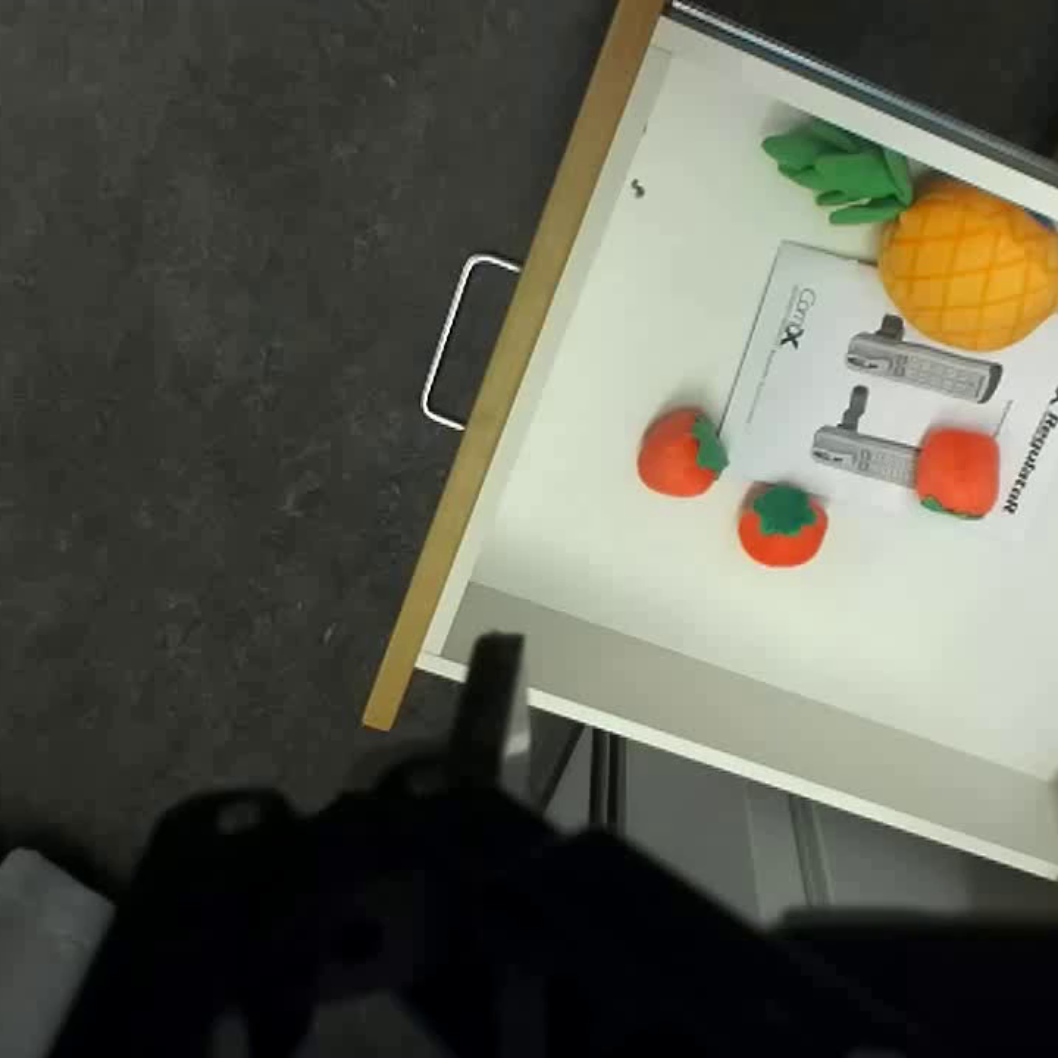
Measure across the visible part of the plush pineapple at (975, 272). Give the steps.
Real size ≈ 9.6 cm
Edge pixels: (885, 231), (1055, 309)
Size in the image = √((1055 − 885)² + (309 − 231)²) = 187 px
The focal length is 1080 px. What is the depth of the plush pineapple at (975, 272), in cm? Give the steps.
Distance from the camera = focal length × real size ÷ size in the image = 1080 × 9.6 ÷ 187 = 55.4 cm
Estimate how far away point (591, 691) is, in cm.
70.8
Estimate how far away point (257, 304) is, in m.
1.43
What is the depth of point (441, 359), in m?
1.44
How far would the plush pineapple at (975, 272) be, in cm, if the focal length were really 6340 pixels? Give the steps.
Distance from the camera = focal length × real size ÷ size in the image = 6340 × 9.6 ÷ 187 = 325.5 cm
